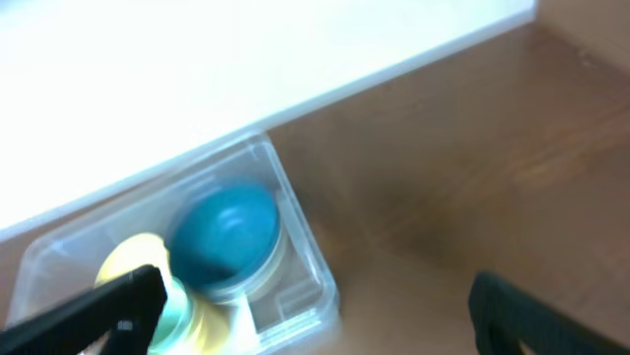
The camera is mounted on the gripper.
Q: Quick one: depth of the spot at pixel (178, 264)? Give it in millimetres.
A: That's 433 mm.
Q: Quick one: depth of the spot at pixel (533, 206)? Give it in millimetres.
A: That's 434 mm.
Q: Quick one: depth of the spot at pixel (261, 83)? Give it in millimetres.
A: That's 584 mm.
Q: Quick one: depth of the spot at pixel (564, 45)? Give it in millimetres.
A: That's 591 mm.
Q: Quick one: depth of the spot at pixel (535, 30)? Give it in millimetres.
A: That's 639 mm.
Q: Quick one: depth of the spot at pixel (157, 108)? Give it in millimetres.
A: That's 569 mm.
